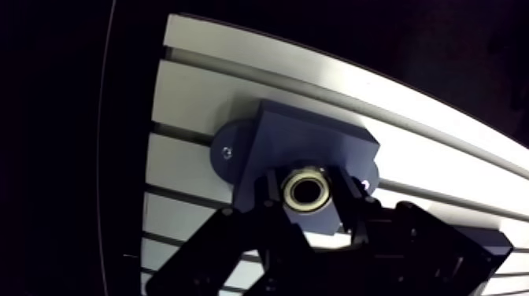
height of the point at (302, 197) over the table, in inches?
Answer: 1.4
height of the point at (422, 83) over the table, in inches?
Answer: 0.0
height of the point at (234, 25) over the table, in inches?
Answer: 0.0
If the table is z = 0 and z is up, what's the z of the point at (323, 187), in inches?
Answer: 1.4
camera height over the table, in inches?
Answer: 7.1
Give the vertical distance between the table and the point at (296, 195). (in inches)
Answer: 1.3
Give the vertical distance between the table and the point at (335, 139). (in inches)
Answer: 1.0
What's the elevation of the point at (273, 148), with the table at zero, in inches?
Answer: 1.0
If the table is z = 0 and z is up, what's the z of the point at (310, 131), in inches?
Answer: 1.0
